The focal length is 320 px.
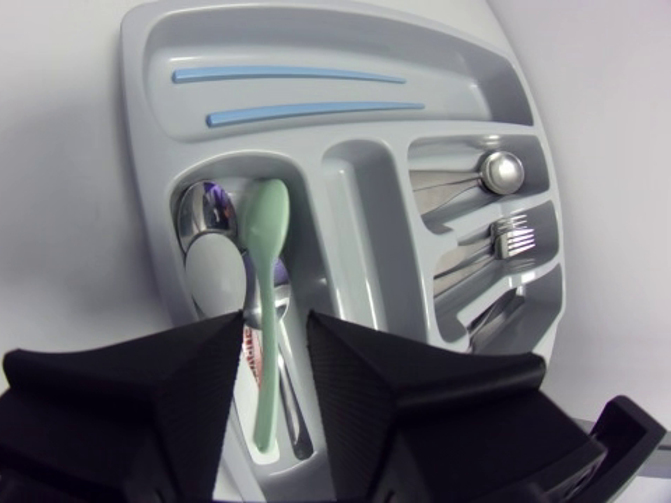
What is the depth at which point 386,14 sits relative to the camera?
0.524 feet

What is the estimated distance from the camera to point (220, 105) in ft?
0.48

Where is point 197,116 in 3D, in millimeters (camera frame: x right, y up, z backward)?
(-69, 70, -141)

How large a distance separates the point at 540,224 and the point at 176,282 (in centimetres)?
33.8

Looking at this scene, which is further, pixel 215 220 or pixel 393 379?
pixel 215 220

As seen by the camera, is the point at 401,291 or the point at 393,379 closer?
the point at 393,379

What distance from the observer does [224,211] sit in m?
0.13

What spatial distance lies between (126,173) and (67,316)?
7.5 cm

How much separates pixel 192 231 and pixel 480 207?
0.22 metres

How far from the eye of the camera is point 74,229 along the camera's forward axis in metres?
0.11

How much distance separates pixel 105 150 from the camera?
0.12m

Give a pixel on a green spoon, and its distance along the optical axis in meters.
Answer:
[269,239], 0.132 meters

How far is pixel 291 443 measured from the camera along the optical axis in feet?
0.54

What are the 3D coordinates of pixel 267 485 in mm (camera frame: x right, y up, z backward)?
(-32, -137, -145)

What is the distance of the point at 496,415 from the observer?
0.04m

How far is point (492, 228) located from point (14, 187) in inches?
14.18

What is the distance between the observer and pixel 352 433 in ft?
0.21

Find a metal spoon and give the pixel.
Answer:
(210, 208)

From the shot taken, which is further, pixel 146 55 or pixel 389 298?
pixel 389 298
